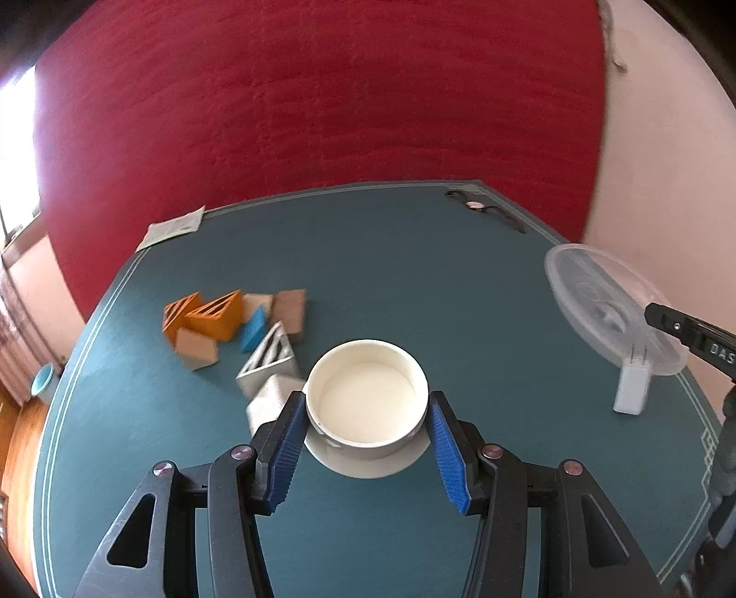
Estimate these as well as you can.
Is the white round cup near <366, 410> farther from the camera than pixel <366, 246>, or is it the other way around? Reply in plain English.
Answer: Pixel <366, 246> sits farther back.
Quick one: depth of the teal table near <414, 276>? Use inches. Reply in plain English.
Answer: It's 11.9 inches away.
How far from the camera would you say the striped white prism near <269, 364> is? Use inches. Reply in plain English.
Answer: Depth: 7.2 inches.
